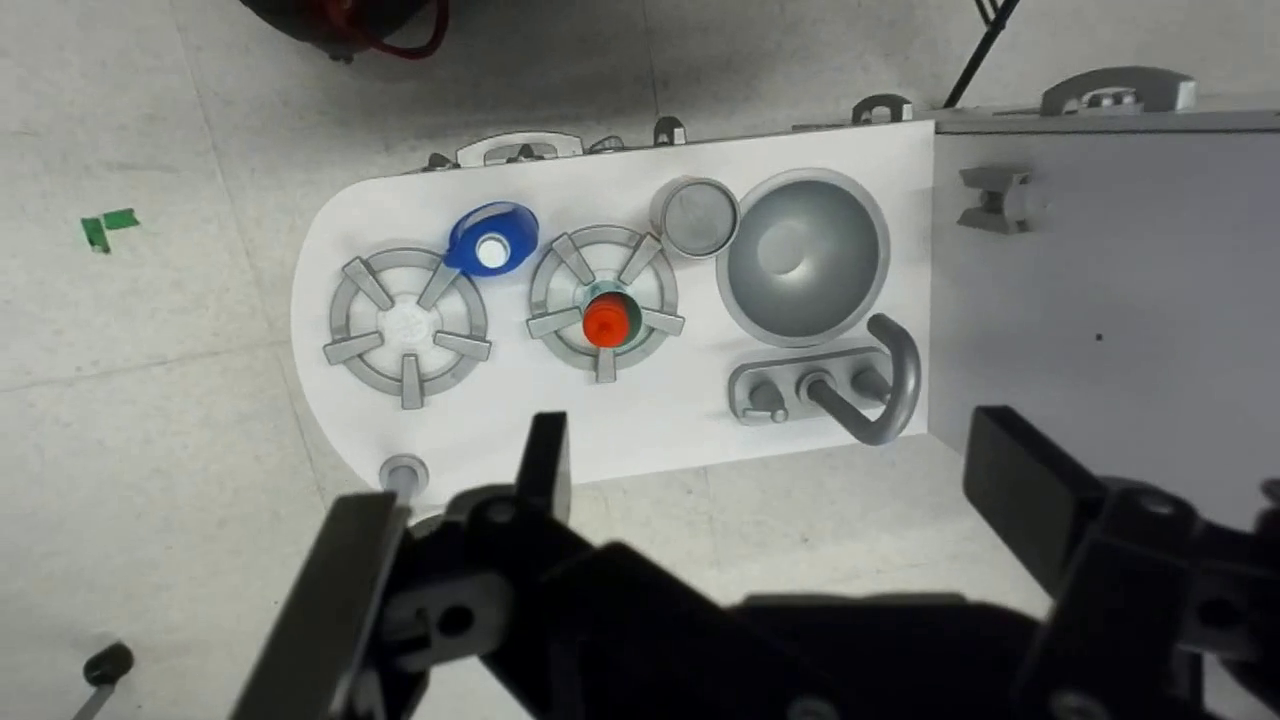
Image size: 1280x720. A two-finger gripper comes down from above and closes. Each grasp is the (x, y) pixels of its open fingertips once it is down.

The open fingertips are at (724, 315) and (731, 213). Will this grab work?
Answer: No

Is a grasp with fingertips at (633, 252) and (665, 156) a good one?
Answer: No

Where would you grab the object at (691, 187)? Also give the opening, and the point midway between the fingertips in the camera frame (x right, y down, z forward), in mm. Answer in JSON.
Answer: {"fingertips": [[679, 266], [712, 167]], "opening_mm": 84, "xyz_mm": [46, -118, 608]}

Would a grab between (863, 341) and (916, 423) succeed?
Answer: Yes

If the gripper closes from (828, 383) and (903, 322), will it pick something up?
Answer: No

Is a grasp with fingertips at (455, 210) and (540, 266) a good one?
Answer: Yes

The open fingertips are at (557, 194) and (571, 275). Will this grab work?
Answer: No

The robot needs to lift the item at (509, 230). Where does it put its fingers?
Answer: [[460, 218], [525, 273]]

